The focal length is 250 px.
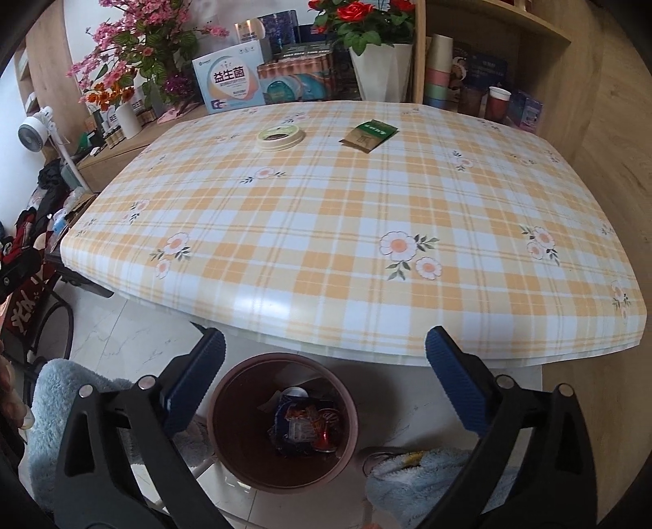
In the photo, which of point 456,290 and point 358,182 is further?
point 358,182

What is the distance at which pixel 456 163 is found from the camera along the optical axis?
341mm

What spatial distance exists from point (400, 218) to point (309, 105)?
0.460m

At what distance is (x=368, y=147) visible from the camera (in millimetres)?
373

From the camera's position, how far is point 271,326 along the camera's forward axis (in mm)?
220

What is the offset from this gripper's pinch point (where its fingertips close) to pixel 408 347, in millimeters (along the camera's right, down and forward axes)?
(68, 37, 67)

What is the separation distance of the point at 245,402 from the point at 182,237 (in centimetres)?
37.3

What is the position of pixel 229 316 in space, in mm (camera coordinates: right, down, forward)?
(-95, 54, 227)

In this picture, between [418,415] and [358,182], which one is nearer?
[358,182]

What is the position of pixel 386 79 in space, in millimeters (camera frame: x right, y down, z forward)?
(153, -465, 505)

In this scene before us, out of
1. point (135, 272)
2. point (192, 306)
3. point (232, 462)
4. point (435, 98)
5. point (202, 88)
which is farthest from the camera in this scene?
point (202, 88)

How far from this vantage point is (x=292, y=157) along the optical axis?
0.377 meters

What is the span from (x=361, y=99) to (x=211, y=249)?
2.062 ft

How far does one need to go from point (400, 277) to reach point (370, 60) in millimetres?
567

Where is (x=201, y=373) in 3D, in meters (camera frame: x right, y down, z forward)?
(-0.047, 0.043, 0.080)

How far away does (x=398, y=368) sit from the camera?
0.624 meters

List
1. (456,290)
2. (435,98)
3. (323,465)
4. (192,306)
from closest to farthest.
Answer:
(456,290)
(192,306)
(323,465)
(435,98)

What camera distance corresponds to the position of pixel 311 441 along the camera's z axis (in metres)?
0.432

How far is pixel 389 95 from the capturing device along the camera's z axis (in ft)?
1.804

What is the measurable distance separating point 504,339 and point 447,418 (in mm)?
508

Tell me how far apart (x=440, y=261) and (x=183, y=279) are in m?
0.275

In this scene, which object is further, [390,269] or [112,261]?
[112,261]

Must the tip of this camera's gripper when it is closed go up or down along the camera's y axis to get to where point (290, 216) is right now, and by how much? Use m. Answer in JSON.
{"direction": "up", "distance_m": 0.088}

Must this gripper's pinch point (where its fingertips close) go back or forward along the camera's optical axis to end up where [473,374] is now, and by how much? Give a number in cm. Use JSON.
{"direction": "back", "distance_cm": 6.2}

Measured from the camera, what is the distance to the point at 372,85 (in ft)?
1.754

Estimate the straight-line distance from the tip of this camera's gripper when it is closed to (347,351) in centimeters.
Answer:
9.3

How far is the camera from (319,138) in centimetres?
41.2
